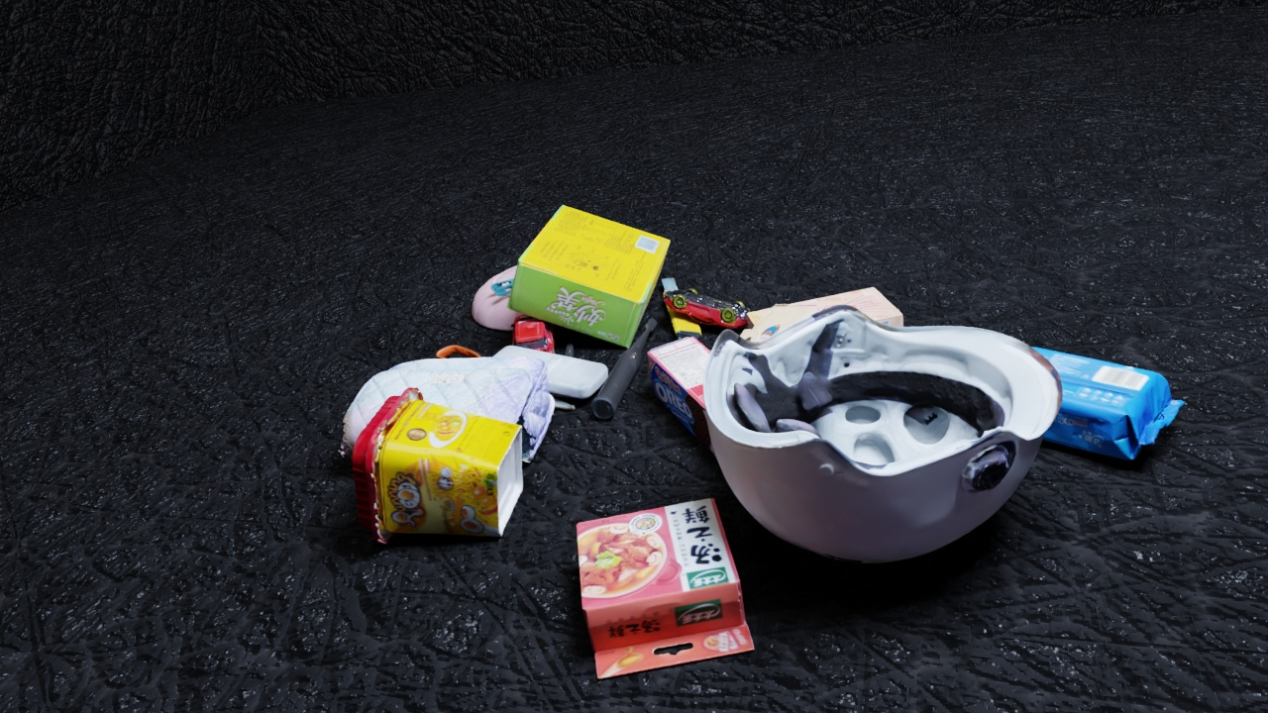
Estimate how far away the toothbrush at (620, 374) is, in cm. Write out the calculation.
Opposite edges: (652, 317), (597, 419)
Physical span across the view: about 12.9 cm
Apparent span = sqrt((652 - 597)^2 + (419 - 317)^2) = 116 px
Focal length: about 910 px
Distance = focal length * physical span / apparent span = 910 * 12.9 / 116 = 101.2 cm
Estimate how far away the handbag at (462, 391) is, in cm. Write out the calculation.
Opposite edges: (351, 403), (554, 410)
Physical span across the view: about 20.7 cm
Apparent span = sqrt((554 - 351)^2 + (410 - 403)^2) = 203 px
Distance = focal length * physical span / apparent span = 910 * 20.7 / 203 = 92.8 cm
